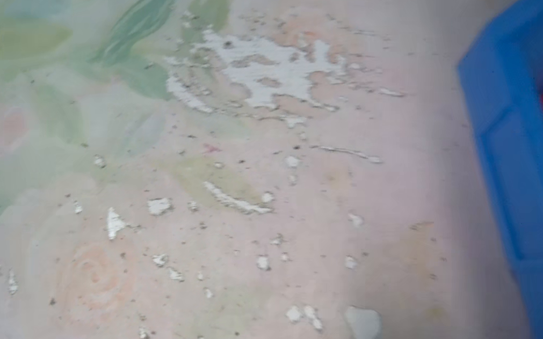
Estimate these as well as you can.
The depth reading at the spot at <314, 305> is 186 millimeters.
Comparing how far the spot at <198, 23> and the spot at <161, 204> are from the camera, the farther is the spot at <198, 23>.
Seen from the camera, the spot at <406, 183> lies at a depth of 211 millimeters.
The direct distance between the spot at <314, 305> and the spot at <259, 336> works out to 32 millimeters.
